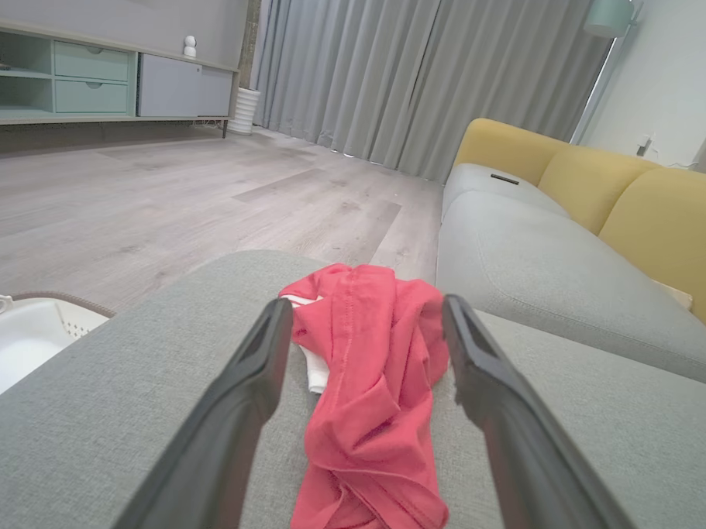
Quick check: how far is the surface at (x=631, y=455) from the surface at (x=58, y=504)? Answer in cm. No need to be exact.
40 centimeters
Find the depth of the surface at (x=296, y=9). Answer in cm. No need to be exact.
352 centimeters
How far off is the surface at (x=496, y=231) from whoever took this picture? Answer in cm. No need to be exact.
102 centimeters
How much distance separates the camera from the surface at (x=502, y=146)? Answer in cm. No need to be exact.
272 centimeters
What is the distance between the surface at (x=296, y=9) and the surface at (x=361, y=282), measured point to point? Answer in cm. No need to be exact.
402 centimeters
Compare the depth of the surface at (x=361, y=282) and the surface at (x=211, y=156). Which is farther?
The surface at (x=211, y=156)
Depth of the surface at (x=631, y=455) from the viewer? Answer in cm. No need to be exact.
30 centimeters
